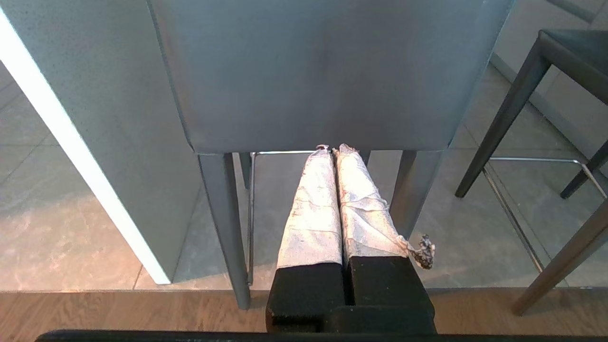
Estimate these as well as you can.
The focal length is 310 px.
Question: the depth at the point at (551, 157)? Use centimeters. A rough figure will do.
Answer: It's roughly 124 centimeters from the lens.

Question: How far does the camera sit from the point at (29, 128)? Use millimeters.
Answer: It's roughly 1309 millimeters from the lens.

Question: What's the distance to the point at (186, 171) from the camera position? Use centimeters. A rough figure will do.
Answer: Estimated at 96 centimeters.

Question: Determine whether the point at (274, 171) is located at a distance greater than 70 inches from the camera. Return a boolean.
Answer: False

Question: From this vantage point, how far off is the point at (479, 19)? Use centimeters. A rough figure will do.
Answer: Around 31 centimeters.

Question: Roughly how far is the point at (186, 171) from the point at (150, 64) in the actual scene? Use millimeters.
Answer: About 347 millimeters.

